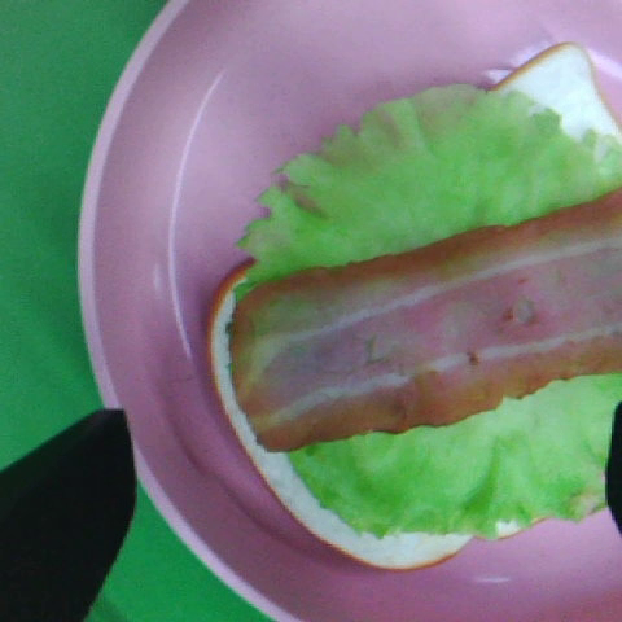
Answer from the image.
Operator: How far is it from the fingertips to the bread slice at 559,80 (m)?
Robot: About 0.111 m
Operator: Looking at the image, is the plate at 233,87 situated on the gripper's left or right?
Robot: Left
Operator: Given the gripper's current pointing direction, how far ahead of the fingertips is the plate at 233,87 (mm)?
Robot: About 81 mm
